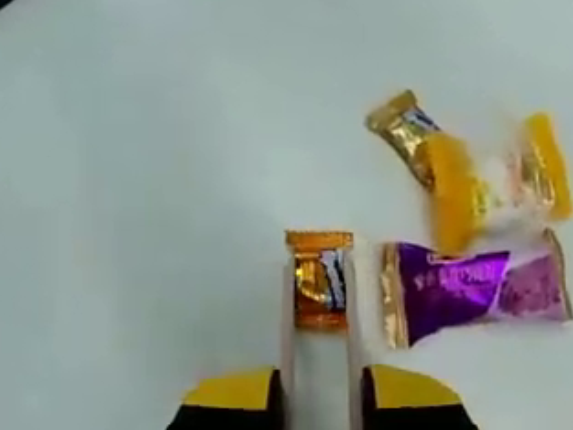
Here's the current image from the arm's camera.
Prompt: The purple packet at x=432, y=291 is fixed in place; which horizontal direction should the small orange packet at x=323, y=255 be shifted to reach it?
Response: right

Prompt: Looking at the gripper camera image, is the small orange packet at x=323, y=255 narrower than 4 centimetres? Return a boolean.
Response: True

